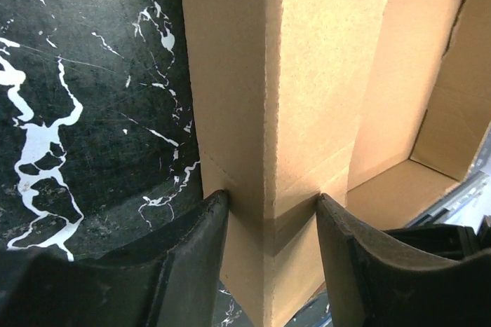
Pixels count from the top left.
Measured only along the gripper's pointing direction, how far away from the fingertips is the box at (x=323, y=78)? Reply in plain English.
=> About 1.2 centimetres along the axis.
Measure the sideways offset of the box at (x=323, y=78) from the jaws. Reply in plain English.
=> 2.0 centimetres right, roughly.
